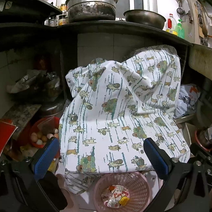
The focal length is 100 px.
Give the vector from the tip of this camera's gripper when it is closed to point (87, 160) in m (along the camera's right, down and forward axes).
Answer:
(-0.054, 0.146, 0.169)

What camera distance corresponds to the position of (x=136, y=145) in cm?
36.4

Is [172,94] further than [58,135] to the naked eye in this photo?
No

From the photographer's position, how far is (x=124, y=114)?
0.50 m

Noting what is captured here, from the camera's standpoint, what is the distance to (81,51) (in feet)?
2.40

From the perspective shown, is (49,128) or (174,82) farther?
(49,128)

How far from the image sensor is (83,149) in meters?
0.34

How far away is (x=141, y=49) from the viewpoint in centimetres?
48.9

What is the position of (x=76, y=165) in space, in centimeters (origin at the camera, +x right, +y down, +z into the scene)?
(-9.3, 19.5, 28.0)

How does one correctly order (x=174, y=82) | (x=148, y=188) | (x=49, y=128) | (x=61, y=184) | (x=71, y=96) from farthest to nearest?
(x=71, y=96), (x=49, y=128), (x=174, y=82), (x=61, y=184), (x=148, y=188)

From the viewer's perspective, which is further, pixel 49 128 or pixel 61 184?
pixel 49 128

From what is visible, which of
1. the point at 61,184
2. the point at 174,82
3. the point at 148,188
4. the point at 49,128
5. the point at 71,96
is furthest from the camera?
the point at 71,96

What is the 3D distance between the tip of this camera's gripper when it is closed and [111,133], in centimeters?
29.7

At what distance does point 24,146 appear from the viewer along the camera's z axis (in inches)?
15.52

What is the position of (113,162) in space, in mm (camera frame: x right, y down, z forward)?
(28, 189, 300)

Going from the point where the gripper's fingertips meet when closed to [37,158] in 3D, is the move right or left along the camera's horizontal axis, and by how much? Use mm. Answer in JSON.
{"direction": "left", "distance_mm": 50}

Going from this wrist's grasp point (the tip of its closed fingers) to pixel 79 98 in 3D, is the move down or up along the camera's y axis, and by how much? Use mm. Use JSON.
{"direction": "up", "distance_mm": 68}

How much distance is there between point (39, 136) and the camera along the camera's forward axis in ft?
1.62

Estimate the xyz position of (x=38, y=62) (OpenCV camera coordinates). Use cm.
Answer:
(-54.0, -36.3, 62.2)

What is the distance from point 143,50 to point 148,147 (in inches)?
21.32

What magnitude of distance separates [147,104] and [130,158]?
0.33 meters

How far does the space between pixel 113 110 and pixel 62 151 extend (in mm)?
280

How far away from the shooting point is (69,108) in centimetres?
40.2

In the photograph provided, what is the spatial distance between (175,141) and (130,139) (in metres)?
0.23

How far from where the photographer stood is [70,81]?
556 millimetres

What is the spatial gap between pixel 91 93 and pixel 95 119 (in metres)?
0.13

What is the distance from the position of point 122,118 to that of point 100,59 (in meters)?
0.37
